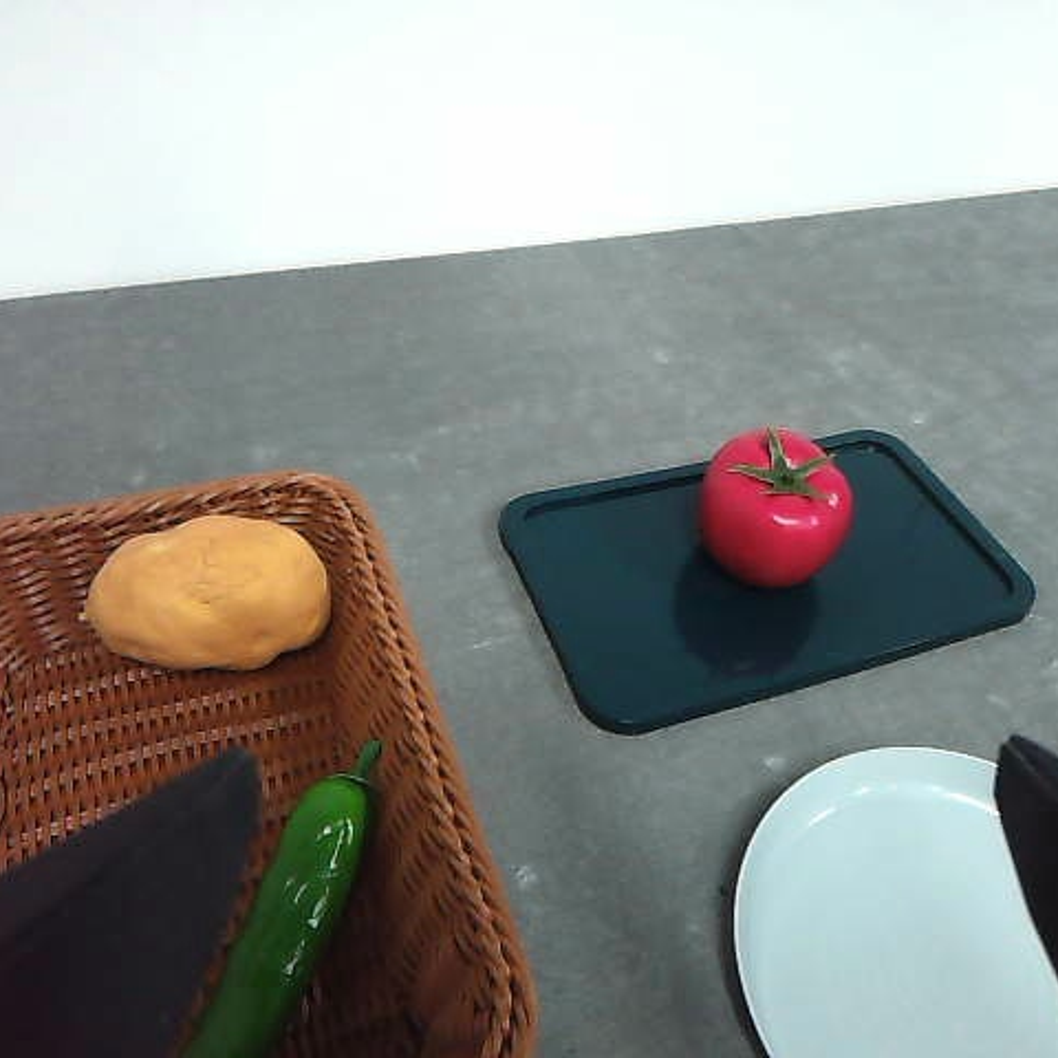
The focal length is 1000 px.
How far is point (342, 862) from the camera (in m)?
0.359
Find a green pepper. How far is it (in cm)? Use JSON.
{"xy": [300, 904], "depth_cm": 34.5}
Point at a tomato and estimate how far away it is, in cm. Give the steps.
Pixel: (774, 503)
Opposite edges: (716, 451), (828, 564)
Apparent size = √((828 − 716)² + (564 − 451)²) = 159 px
Physical size ≈ 8.3 cm
Depth = focal length × physical size ÷ apparent size = 1000 × 8.3 ÷ 159 = 52.2 cm
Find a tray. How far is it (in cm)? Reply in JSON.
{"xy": [902, 583], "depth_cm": 54.9}
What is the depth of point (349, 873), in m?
0.360
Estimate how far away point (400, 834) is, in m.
0.368
